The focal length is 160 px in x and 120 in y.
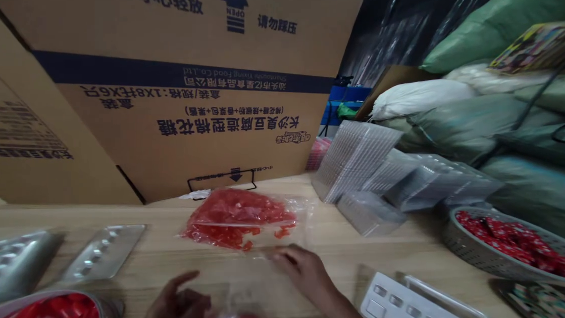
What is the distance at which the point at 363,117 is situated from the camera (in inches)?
56.02

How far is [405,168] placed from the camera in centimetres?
54.8

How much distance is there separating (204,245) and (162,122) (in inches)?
16.19

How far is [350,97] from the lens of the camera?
5.357 ft

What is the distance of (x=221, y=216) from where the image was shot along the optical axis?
0.410m

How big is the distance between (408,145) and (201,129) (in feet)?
4.150

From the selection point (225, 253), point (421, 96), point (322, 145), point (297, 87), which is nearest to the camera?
point (225, 253)

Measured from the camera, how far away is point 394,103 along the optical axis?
3.700 ft

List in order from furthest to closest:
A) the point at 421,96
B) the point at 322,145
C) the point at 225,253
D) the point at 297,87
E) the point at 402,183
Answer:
the point at 421,96 > the point at 322,145 > the point at 402,183 > the point at 297,87 > the point at 225,253

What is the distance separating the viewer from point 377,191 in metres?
0.615

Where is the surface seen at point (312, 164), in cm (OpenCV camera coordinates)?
(13.9, 3.6, 79.2)

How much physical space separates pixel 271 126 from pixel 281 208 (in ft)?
1.162

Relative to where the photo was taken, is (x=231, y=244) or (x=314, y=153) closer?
(x=231, y=244)

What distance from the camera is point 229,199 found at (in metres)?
0.463

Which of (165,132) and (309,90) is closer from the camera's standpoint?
(165,132)

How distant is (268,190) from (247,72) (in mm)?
471

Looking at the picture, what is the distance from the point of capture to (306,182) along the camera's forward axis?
0.719 metres

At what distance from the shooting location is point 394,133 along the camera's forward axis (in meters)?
0.454

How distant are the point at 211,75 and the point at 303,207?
54.2 cm

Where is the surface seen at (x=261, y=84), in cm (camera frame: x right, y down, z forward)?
(-5.5, -25.0, 42.3)

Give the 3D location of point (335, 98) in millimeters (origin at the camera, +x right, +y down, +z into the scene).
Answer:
(479, -732, 1608)

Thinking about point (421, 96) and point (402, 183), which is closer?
point (402, 183)

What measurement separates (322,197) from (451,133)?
739mm
